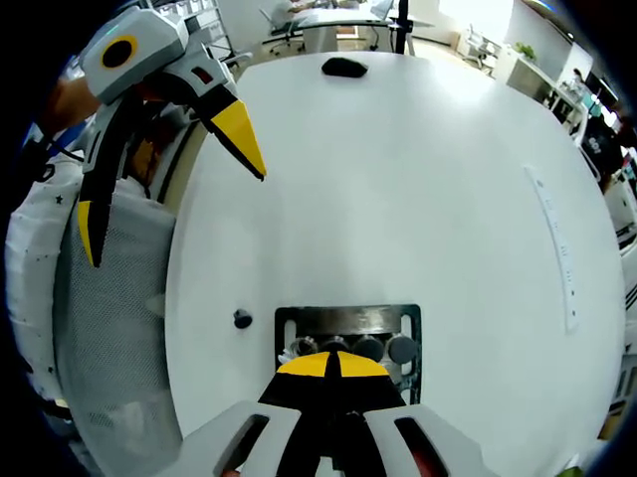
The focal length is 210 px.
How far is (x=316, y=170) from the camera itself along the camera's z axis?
0.802 ft

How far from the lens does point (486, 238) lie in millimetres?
204

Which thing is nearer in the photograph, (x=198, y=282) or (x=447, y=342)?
(x=447, y=342)

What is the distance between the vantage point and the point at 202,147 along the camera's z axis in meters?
0.285

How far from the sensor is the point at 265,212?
232 millimetres

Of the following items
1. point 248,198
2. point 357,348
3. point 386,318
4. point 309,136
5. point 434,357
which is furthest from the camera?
point 309,136

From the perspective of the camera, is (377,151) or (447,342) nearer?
(447,342)

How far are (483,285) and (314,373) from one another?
0.686 ft

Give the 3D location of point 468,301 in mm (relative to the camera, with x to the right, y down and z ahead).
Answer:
(148, 49, 186)

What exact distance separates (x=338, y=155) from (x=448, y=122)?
214 millimetres

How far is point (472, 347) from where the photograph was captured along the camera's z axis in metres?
0.171

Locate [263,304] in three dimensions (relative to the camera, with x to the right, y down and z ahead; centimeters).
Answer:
(-6.6, 5.0, 20.2)

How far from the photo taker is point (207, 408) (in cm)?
16.9

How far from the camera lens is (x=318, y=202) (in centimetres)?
23.1

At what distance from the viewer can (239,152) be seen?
9.9cm

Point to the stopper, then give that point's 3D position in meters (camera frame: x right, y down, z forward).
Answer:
(242,318), at (-0.083, 0.061, 0.186)

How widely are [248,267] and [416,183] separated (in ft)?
0.712

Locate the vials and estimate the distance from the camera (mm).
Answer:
(368, 347), 125 mm

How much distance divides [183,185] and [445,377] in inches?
65.07
